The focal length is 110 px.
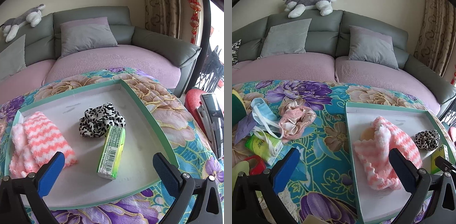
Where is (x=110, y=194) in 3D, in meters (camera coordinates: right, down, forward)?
(-0.001, 0.113, 0.114)

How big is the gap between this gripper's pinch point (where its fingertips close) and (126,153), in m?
0.043

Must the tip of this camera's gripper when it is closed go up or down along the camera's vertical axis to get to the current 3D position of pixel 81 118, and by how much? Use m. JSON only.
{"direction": "up", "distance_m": 0.036}

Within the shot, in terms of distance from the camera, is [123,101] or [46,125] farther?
[123,101]

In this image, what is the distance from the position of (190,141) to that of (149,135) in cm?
8.2

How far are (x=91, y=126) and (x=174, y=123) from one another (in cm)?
15.2

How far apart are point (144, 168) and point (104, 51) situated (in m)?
0.632

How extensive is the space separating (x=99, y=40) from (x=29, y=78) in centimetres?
50.7

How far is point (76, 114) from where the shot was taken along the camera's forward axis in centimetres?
21.5

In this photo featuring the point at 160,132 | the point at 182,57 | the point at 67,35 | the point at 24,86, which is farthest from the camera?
the point at 67,35

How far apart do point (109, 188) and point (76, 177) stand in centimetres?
5.1

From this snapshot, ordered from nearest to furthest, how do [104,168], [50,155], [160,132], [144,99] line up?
[104,168]
[50,155]
[160,132]
[144,99]

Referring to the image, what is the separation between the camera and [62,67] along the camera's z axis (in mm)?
448

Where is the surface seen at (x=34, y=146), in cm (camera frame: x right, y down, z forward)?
(-11.6, 4.9, 12.2)

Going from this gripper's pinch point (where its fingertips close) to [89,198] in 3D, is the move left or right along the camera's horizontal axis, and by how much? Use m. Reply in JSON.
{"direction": "left", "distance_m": 0.027}

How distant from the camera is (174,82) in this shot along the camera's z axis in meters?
0.585

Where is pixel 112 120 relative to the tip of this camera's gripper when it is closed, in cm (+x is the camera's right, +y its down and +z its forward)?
(0.5, -3.6, 3.7)

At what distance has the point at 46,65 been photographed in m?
0.587

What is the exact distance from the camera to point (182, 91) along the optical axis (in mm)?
724

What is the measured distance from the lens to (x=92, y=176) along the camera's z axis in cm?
13.2

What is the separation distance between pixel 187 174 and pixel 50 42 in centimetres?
107.2

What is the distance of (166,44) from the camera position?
0.580 meters

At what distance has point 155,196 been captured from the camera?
0.351 feet

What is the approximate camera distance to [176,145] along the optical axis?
0.149 meters

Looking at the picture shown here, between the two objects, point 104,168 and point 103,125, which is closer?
point 104,168

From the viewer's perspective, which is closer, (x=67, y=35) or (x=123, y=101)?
(x=123, y=101)

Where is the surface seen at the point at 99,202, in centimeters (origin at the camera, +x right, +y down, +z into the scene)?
(-1.4, 11.3, 9.6)
